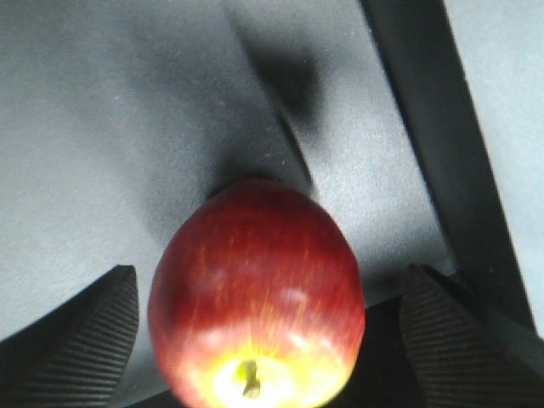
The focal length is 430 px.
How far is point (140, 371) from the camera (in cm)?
22.7
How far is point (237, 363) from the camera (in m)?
0.124
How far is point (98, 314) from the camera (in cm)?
9.5
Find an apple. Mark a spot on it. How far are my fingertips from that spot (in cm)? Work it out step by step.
Where the fingertips would meet: at (269, 299), depth ≈ 12.0 cm
Apple: at (256, 310), depth ≈ 11.6 cm
Ahead = object depth − fingertip depth = 11.6 − 12.0 = -0.4 cm
Right of the fingertips ≈ -0.4 cm
Down from the fingertips ≈ 0.2 cm
Straight-line distance = √(ahead² + right² + down²) = √((-0.4)² + (-0.4)² + 0.2²) = 0.6 cm
